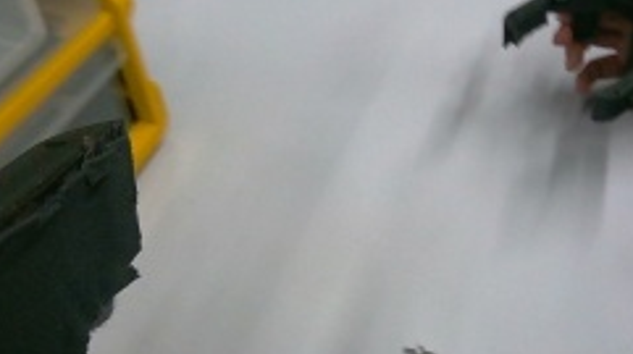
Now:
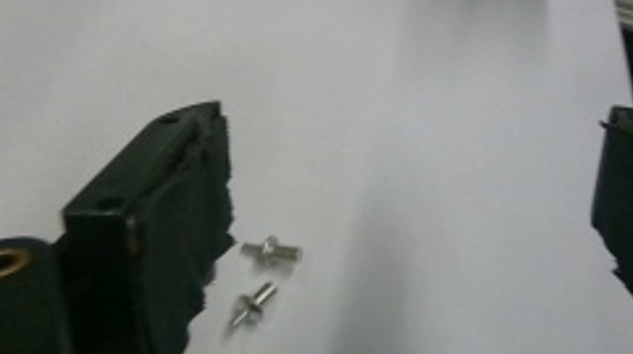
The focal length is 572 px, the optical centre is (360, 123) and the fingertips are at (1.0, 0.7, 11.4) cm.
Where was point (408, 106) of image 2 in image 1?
[503, 267]
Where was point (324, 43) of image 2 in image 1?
[452, 221]
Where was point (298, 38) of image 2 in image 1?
[436, 217]
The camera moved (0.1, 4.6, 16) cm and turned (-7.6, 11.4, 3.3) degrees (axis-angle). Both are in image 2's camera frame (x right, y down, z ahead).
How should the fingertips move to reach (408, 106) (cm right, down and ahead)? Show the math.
Same point in image 1: (503, 267)
Lens distortion: small
Corrected for the turn = (503, 267) rotated by (7.6, -11.4, -3.3) degrees = (390, 180)
Disparity in y = 180 - 106 = 74 px
Pixels from centre = 180 - 123 = 57 px
Depth = (focal length × move down - pixels from centre × move ahead) / disparity = (572 × 4.6 - 57 × 16) / 74 = (2631.2 - 912) / 74 = 1719.2 / 74 = 23.2 cm
Right of the camera = (x - centre x) × depth / focal length = (408 - 360) × 23.2 / 572 = 1.9 cm
Down from the camera = (y - centre y) × depth / focal length = (106 - 123) × 23.2 / 572 = -0.7 cm
From the fingertips = (right, down, depth) - fingertips = (1.9, -0.7, 23.2) - (1.0, 0.7, 11.4) = (0.9, -1.4, 11.8) cm
Would the fingertips close on that exact spot? no
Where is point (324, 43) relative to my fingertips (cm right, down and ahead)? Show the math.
Same point in image 1: (452, 221)
Lens distortion: small
Corrected for the turn = (452, 221) rotated by (7.6, -11.4, -3.3) degrees = (340, 141)
Disparity in y = 141 - 43 = 98 px
Pixels from centre = 141 - 123 = 18 px
Depth = (focal length × move down - pixels from centre × move ahead) / disparity = (572 × 4.6 - 18 × 16) / 98 = (2631.2 - 288) / 98 = 2343.2 / 98 = 23.9 cm
Right of the camera = (x - centre x) × depth / focal length = (324 - 360) × 23.9 / 572 = -1.5 cm
Down from the camera = (y - centre y) × depth / focal length = (43 - 123) × 23.9 / 572 = -3.3 cm
From the fingertips = (right, down, depth) - fingertips = (-1.5, -3.3, 23.9) - (1.0, 0.7, 11.4) = (-2.5, -4.0, 12.5) cm
Would the fingertips close on that exact spot? no
